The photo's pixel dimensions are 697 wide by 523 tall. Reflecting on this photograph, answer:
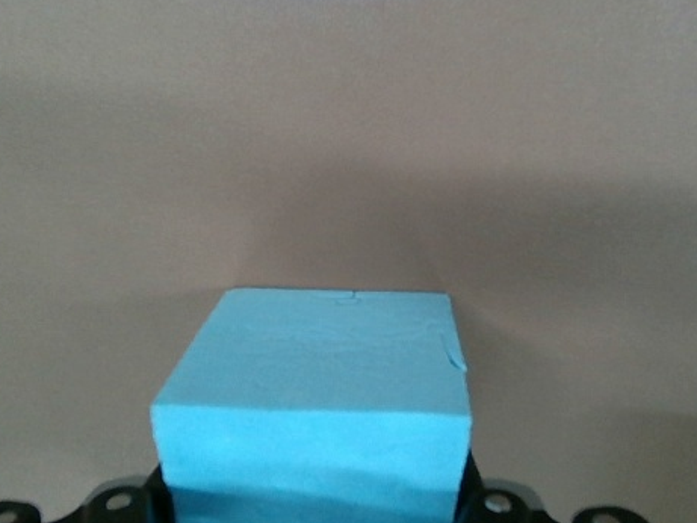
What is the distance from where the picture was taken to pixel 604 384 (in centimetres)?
16.8

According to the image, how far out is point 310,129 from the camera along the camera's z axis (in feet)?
0.492

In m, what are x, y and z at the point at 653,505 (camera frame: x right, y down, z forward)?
(0.095, 0.076, 0.181)

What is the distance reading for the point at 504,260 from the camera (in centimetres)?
15.8

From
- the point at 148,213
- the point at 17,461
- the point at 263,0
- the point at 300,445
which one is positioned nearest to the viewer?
the point at 300,445

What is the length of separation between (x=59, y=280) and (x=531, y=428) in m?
0.145

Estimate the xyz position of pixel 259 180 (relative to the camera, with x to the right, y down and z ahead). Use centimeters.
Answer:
(-2.4, -2.2, 15.6)

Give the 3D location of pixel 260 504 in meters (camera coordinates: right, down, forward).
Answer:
(-0.018, 0.049, 0.122)

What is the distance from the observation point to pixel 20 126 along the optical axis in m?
0.156

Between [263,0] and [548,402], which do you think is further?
[548,402]

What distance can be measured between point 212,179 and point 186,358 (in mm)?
51

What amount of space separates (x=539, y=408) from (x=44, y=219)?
0.498 feet

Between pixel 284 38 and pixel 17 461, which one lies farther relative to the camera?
pixel 17 461

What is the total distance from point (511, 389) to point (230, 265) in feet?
0.291

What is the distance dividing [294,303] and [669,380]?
0.360ft

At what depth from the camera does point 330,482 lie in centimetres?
11.9

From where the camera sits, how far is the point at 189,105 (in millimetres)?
150

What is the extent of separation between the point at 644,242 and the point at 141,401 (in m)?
0.153

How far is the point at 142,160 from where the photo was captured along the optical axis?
0.514 ft

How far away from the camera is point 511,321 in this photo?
0.537 feet

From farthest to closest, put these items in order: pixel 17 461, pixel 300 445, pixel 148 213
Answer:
pixel 17 461 > pixel 148 213 > pixel 300 445

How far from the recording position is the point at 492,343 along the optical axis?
0.167 meters

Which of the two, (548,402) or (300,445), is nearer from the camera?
(300,445)
